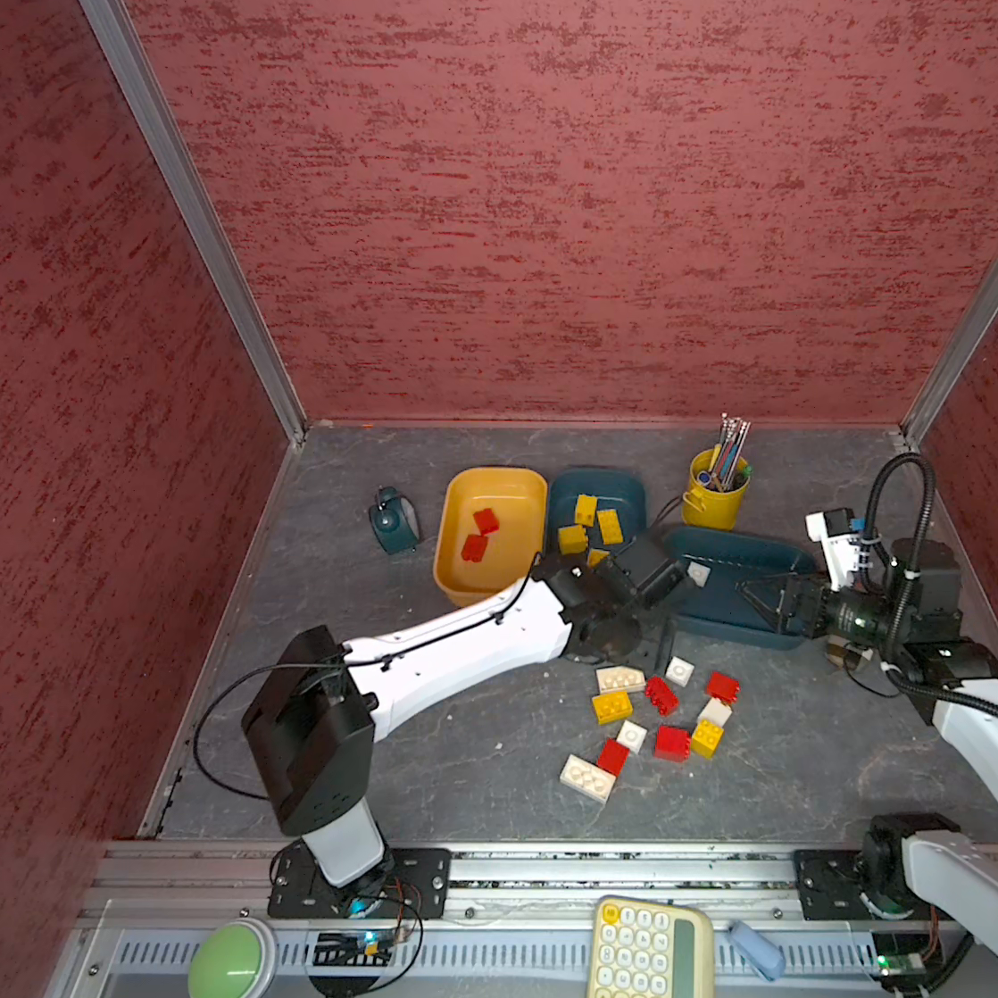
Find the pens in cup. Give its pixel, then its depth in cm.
(735, 433), 101.0 cm
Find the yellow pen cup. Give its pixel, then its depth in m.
(713, 499), 1.019 m
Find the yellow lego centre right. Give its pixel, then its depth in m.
(614, 706), 0.889 m
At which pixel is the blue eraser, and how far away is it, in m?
(754, 944), 0.695 m
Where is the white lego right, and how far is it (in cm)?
(716, 711), 88.3 cm
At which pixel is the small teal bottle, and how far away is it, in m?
(395, 517), 1.006 m
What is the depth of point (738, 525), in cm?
110.1
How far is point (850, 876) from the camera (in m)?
0.754
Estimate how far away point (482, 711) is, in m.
0.890
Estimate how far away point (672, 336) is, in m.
1.115
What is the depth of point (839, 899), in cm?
74.1
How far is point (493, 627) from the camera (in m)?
0.519
